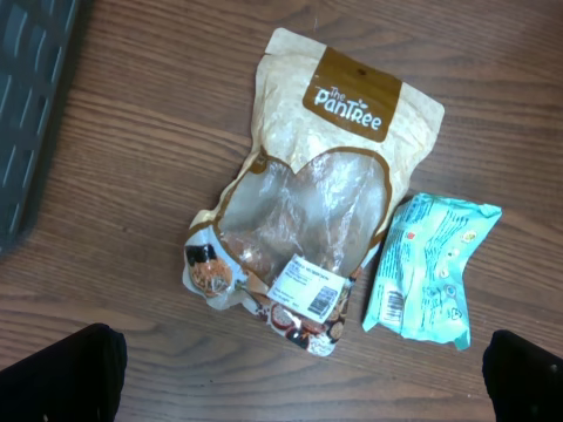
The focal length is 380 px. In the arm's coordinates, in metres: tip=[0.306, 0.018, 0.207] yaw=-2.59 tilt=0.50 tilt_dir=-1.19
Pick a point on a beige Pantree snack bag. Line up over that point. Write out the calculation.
Beige Pantree snack bag: pixel (280, 246)
Where the gripper would land: (276, 267)
Offset right in the image: about 0.002 m
Offset up in the image: about 0.015 m
Image right, in the arm's axes = (cos(yaw), sin(yaw)) = (cos(-2.59), sin(-2.59)) = (-0.852, -0.524)
Image up, in the arm's axes = (-sin(yaw), cos(yaw)) = (0.524, -0.852)
Move = offset right * image right + offset up * image up = 0.002 * (-0.852, -0.524) + 0.015 * (0.524, -0.852) = (0.006, -0.014) m
Goal = tip + move = (0.306, 0.018) + (0.006, -0.014) = (0.312, 0.004) m
Distance to move = sqrt(0.006^2 + (-0.014)^2) = 0.015 m
Lined up before moving (within 0.02 m)? 0.015 < 0.02, so yes
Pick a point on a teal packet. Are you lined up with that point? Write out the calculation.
Teal packet: pixel (442, 226)
Where the gripper would land: (276, 267)
Offset right in the image: about 0.123 m
Offset up in the image: about 0.031 m
Image right, in the arm's axes = (cos(yaw), sin(yaw)) = (cos(-2.59), sin(-2.59)) = (-0.852, -0.524)
Image up, in the arm's axes = (-sin(yaw), cos(yaw)) = (0.524, -0.852)
Move = offset right * image right + offset up * image up = 0.123 * (-0.852, -0.524) + 0.031 * (0.524, -0.852) = (-0.089, -0.091) m
Goal = tip + move = (0.306, 0.018) + (-0.089, -0.091) = (0.217, -0.073) m
Distance to move = sqrt((-0.089)^2 + (-0.091)^2) = 0.127 m
Lined up (within 0.02 m)? 0.127 >= 0.02, so no
